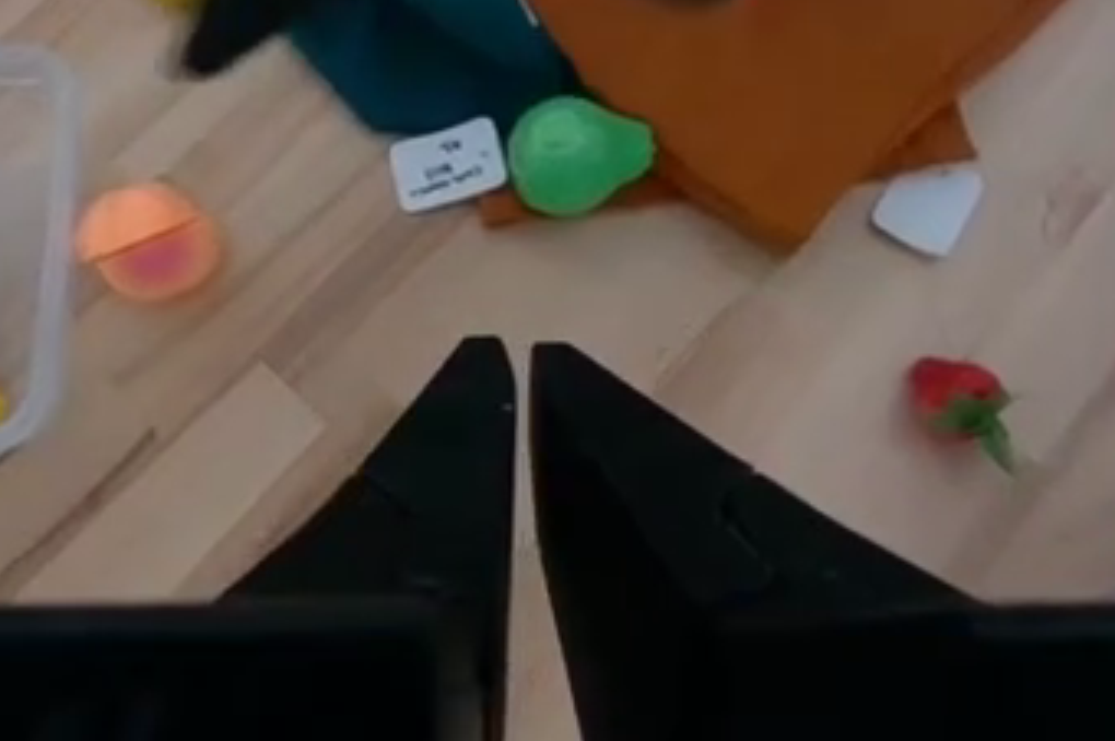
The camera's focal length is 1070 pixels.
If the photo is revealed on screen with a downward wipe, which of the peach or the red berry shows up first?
the peach

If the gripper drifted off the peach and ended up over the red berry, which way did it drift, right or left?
right

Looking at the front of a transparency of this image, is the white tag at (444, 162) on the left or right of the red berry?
left

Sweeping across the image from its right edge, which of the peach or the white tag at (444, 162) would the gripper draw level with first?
the white tag

